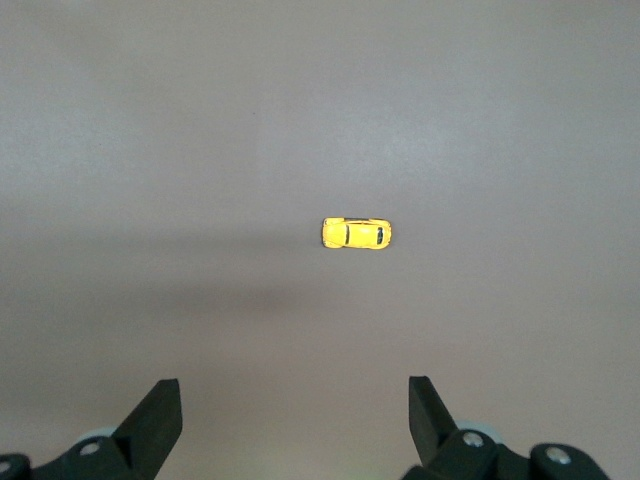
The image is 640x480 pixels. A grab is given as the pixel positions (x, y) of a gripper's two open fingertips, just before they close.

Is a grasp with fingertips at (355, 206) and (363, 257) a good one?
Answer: Yes

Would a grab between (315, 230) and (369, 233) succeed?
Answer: No

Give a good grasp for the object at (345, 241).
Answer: [[355, 213], [355, 250]]

